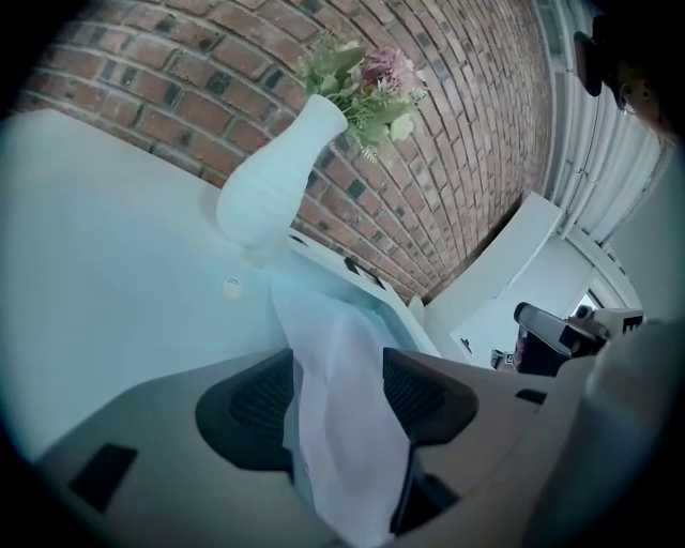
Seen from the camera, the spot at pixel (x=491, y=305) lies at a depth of 128.8 centimeters.
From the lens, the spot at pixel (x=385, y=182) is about 40.9 centimeters away.
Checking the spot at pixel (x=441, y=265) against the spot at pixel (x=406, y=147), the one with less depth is the spot at pixel (x=406, y=147).
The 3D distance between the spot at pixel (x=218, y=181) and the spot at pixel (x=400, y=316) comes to 43.2 centimeters.
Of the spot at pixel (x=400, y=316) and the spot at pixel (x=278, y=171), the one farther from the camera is the spot at pixel (x=400, y=316).
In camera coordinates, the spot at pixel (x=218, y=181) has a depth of 25.8 centimeters.
